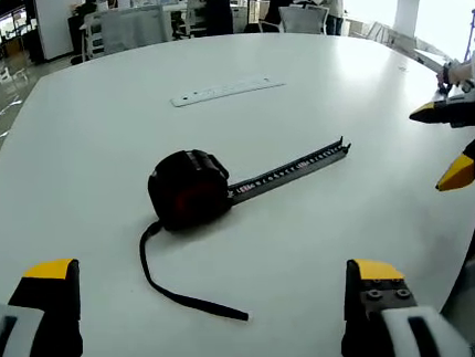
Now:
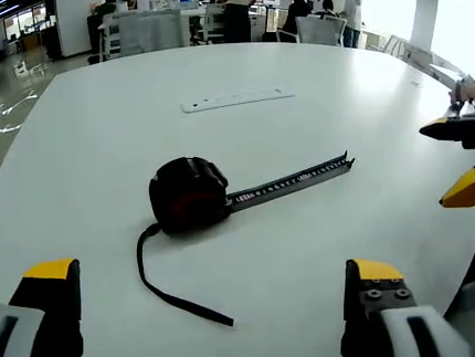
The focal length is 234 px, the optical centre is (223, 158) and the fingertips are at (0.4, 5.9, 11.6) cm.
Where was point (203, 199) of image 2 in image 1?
[205, 192]
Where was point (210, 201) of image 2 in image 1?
[212, 194]
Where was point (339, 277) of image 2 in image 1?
[340, 273]
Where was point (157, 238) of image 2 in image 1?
[159, 236]
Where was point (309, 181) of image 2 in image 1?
[308, 169]
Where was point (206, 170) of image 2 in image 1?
[206, 162]
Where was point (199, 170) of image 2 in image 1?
[200, 163]
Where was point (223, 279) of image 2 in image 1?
[230, 273]
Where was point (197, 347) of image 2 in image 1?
[200, 345]
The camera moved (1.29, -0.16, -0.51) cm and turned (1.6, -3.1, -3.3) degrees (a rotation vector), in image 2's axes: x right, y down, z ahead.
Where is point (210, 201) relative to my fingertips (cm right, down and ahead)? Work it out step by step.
Match in image 1: (212, 194)
Lens distortion: small
Without the rotation = (212, 194) rotated by (-1.6, 3.1, 3.3) degrees = (222, 200)
Shift in x = 222 - 210 = 12 px
Pixels from centre = 222 - 223 = -1 px
Depth = (focal length · move right - pixels from centre · move ahead) / shift = (234 · 1.29 - (-1) · (-0.51)) / 12 = (301.86 - 0.51) / 12 = 301.35 / 12 = 25.1 cm
Right of the camera = (x - centre x) · depth / focal length = (210 - 223) · 25.1 / 234 = -1.4 cm
Down from the camera = (y - centre y) · depth / focal length = (201 - 158) · 25.1 / 234 = 4.6 cm
From the fingertips = (right, down, depth) - fingertips = (-1.4, 4.6, 25.1) - (0.4, 5.9, 11.6) = (-1.8, -1.3, 13.5) cm
Between the fingers? no
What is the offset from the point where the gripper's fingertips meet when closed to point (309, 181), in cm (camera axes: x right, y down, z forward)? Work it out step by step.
Match in image 1: (308, 169)
Lens distortion: too large to triangulate
Depth by eye ≈ 32.9 cm
Right of the camera ≈ 12.9 cm
Down from the camera ≈ 3.4 cm
From the fingertips = (right, down, depth) - fingertips = (12.9, 3.4, 32.9) - (0.4, 5.9, 11.6) = (12.5, -2.5, 21.3) cm
Between the fingers? no
